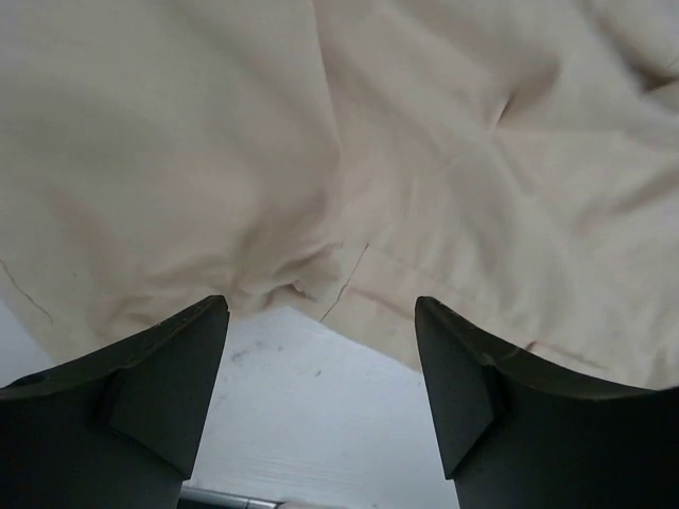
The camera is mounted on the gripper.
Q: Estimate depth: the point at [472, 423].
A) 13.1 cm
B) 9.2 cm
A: B) 9.2 cm
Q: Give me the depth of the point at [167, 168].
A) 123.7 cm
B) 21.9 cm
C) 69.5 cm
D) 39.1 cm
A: B) 21.9 cm
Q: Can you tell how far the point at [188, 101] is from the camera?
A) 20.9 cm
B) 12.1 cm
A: A) 20.9 cm
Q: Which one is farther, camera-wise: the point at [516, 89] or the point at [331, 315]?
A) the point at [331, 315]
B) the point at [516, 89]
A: A) the point at [331, 315]
